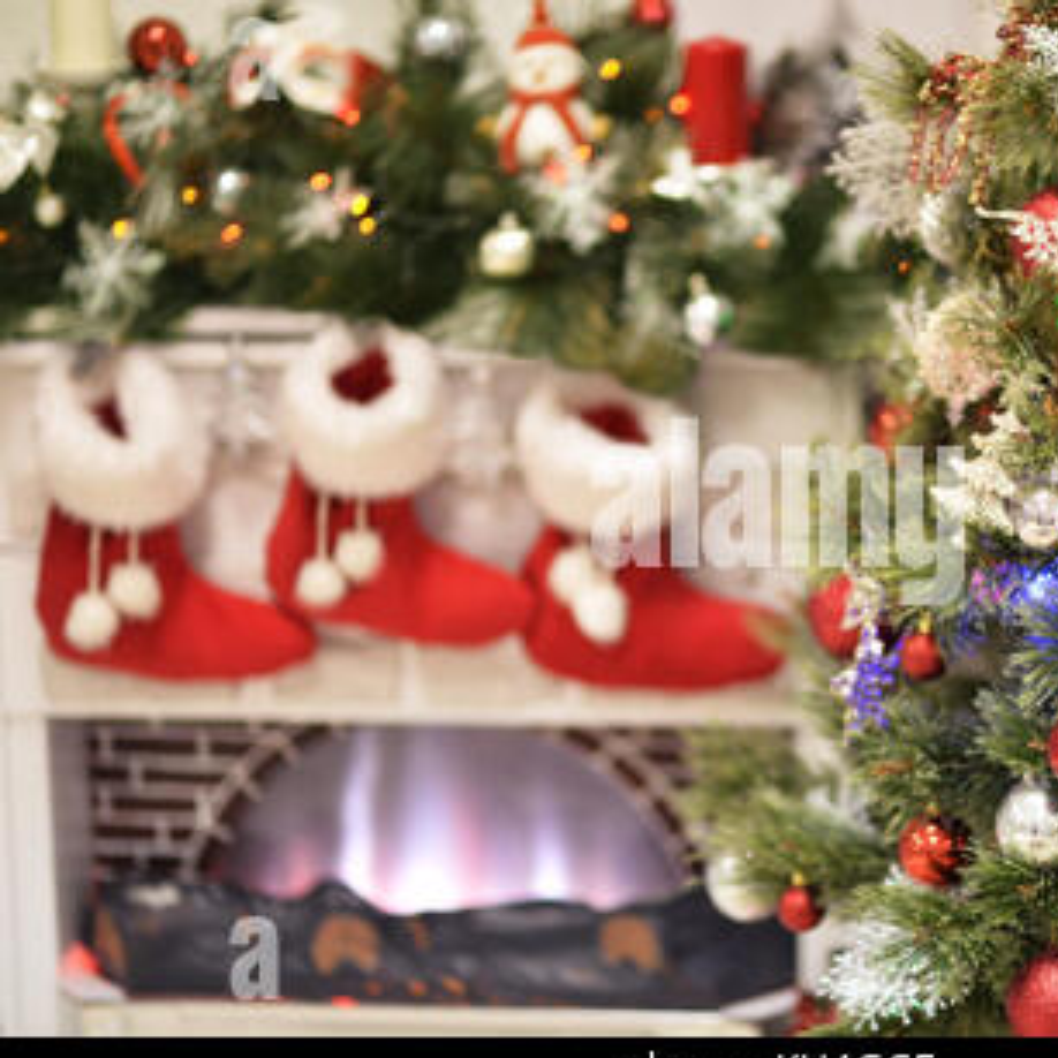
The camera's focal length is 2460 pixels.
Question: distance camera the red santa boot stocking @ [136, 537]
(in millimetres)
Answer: Its depth is about 2029mm.

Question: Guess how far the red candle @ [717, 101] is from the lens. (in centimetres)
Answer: Roughly 193.9cm.

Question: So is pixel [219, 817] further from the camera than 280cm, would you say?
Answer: No

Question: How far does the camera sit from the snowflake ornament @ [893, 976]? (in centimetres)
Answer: Looks like 147.1cm.

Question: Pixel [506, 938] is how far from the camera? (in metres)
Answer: 2.113m or so.

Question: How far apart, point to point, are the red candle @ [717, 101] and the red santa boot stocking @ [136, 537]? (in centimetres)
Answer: It's about 59.9cm.

